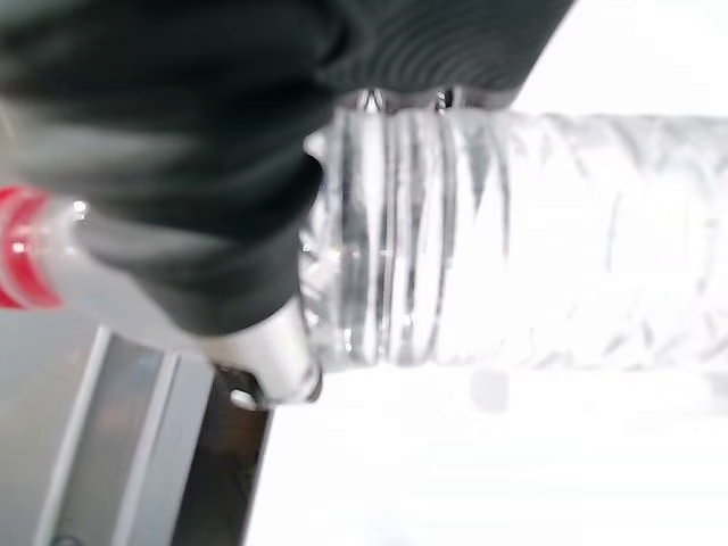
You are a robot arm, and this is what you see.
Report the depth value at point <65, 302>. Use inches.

About 3.4 in.

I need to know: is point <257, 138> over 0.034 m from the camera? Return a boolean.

true

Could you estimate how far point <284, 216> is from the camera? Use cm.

Roughly 6.6 cm from the viewpoint.

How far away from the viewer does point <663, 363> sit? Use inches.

That's 4.1 in.

